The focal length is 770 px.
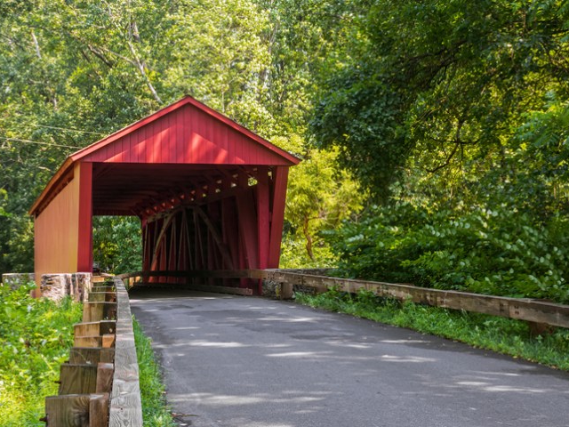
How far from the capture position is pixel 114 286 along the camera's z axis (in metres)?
11.8

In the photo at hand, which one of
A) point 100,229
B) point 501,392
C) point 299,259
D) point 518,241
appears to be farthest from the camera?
point 100,229

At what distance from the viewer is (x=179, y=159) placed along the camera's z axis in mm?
16410

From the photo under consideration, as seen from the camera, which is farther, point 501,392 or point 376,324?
point 376,324

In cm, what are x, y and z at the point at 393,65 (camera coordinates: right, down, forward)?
(217, -295, 1543)

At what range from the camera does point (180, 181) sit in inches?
894

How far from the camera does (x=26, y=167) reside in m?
43.4

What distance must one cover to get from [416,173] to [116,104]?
2151cm

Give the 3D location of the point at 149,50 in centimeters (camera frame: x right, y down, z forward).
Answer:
(-624, -755, 3564)

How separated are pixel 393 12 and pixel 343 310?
5.92m

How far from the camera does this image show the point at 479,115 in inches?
610

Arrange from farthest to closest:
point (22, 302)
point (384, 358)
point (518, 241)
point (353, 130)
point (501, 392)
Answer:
point (353, 130), point (22, 302), point (518, 241), point (384, 358), point (501, 392)

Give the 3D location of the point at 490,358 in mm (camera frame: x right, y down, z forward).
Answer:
(1983, 1400, 7459)

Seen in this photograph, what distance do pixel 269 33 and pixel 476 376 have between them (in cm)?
3258

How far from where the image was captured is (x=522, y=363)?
23.7 feet

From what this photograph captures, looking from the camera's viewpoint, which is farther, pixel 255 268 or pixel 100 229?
pixel 100 229

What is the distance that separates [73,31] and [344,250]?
85.7ft

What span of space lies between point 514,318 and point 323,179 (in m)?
18.2

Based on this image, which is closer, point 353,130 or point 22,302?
point 22,302

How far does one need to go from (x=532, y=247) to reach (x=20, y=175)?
37497 millimetres

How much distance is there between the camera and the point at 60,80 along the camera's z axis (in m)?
45.9

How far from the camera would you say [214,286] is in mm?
19994

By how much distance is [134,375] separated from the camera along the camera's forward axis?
3.98m
